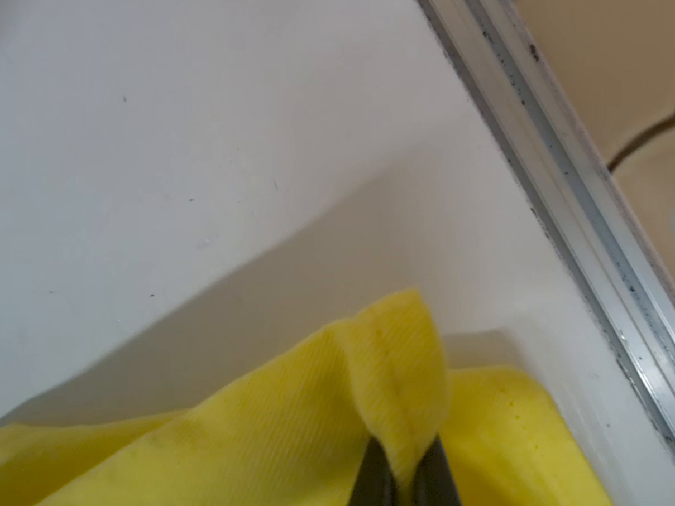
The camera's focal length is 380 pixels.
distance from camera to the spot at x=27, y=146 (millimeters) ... 164
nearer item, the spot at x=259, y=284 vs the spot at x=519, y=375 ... spot at x=519, y=375
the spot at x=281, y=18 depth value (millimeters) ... 161
